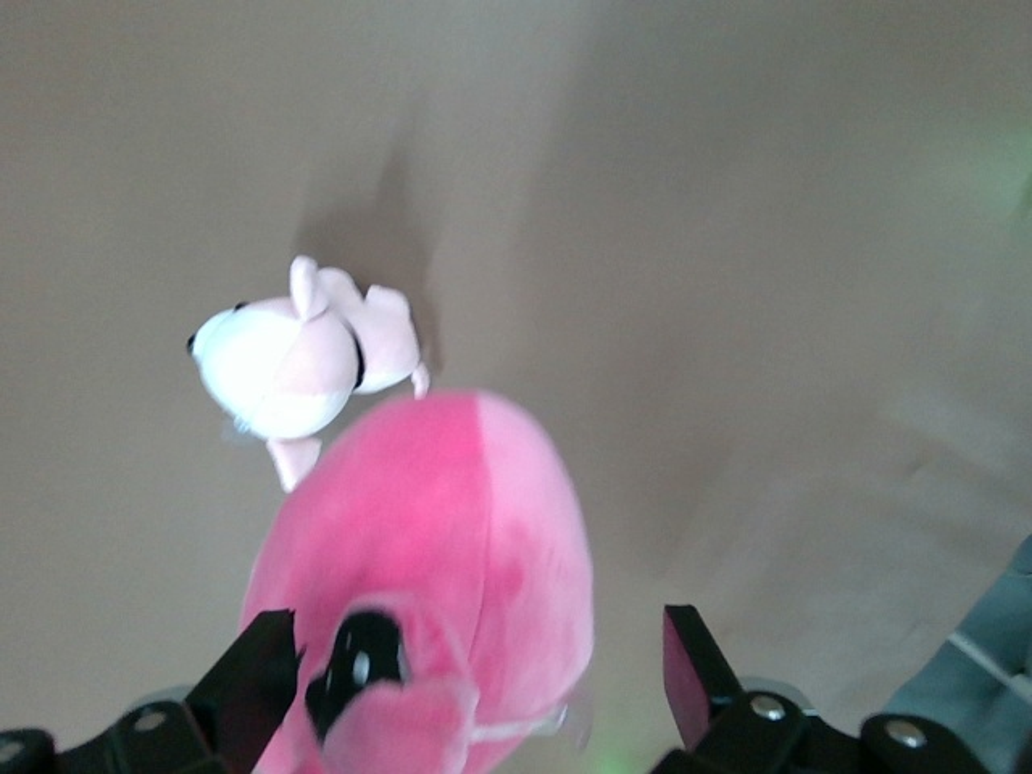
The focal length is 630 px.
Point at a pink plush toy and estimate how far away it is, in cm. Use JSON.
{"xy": [428, 557], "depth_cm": 18.9}
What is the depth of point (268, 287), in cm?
57.2
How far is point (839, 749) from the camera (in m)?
0.100
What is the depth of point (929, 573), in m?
0.689
